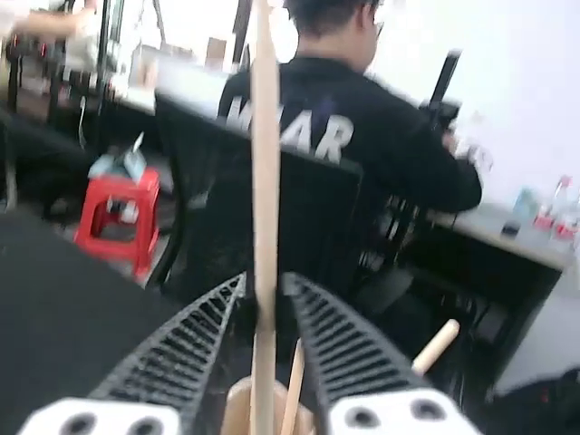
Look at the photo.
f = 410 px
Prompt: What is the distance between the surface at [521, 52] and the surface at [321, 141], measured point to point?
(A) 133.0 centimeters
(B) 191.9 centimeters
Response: A

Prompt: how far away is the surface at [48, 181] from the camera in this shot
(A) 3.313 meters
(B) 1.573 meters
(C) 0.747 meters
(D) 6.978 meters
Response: B

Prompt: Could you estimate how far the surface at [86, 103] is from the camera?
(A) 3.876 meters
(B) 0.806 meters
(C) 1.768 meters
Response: C

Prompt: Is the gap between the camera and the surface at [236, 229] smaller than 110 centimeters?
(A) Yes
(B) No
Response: A

